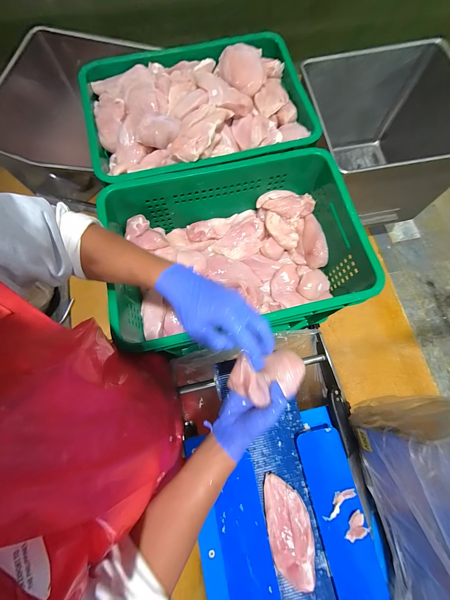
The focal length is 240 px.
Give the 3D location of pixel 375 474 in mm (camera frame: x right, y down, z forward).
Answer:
(287, 333, 458)

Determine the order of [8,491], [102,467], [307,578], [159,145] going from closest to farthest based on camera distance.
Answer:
[8,491]
[102,467]
[307,578]
[159,145]

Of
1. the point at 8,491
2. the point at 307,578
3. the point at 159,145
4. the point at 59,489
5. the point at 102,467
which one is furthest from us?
the point at 159,145

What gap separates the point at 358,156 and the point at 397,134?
241 millimetres

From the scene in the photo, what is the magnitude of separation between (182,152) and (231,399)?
502 millimetres

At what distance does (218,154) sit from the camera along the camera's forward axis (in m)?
0.547

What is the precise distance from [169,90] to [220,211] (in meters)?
0.293

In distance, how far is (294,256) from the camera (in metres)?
0.650

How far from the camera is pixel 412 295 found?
1486 millimetres

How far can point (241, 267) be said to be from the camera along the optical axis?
637 millimetres

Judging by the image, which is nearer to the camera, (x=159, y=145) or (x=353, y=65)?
(x=159, y=145)

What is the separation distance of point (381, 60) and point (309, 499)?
178.8 cm

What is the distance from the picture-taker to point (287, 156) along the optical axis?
540 millimetres

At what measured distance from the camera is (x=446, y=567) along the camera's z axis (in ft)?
1.070

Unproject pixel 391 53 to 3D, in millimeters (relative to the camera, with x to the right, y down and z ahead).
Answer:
(785, -1162, 1136)

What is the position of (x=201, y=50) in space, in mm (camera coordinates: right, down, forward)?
(-60, -627, 604)

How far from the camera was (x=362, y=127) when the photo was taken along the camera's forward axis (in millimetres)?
1477

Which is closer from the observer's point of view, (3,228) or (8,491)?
(8,491)

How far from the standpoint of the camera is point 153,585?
278mm

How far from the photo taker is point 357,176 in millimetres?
963

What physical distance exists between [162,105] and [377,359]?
1550 mm

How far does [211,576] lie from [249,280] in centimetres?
60.0

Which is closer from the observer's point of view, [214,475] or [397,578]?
[214,475]
